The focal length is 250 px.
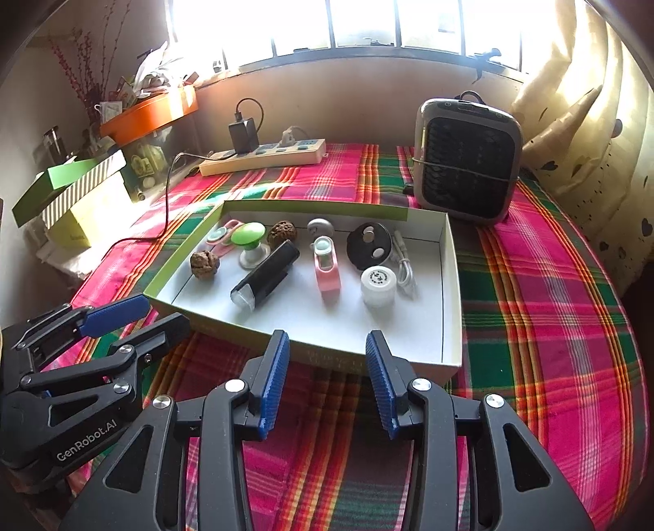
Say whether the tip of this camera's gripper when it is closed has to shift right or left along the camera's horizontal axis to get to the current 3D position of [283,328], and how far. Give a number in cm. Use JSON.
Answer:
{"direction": "left", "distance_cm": 3.2}

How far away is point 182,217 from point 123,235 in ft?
0.446

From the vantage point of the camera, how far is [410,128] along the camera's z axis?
17.92 inches

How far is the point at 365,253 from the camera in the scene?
210 mm

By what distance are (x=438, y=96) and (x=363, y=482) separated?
0.599 m

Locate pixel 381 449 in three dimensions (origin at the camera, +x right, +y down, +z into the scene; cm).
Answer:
(3.3, 10.3, 11.9)

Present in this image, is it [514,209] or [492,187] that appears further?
[514,209]

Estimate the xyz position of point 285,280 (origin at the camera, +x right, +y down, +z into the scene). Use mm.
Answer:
(-34, 5, 218)

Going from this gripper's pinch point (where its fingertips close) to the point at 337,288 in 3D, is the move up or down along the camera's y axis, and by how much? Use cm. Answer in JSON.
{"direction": "up", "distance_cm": 2.6}

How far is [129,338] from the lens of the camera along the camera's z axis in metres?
0.096

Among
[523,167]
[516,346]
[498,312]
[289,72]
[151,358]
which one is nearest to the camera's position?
[151,358]

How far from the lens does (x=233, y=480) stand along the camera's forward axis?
0.040 meters

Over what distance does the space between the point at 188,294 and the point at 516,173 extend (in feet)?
1.145

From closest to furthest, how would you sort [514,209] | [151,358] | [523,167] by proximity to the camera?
[151,358]
[514,209]
[523,167]

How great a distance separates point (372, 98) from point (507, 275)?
0.451m

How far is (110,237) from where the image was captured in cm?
34.3

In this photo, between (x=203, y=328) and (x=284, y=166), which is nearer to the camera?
(x=203, y=328)

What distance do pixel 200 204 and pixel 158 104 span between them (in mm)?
306

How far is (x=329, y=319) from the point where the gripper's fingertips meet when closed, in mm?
58

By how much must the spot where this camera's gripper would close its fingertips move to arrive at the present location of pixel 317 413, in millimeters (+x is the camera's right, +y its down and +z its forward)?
(-6, 50, 10)

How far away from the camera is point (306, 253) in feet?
0.782

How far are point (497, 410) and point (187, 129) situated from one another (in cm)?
74.3

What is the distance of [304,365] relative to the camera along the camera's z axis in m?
0.163

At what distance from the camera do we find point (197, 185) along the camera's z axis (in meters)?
0.426

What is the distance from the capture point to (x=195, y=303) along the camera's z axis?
208 millimetres

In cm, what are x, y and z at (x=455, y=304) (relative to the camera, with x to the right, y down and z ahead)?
(8.4, 1.9, 14.6)

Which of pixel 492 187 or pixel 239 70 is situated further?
pixel 239 70
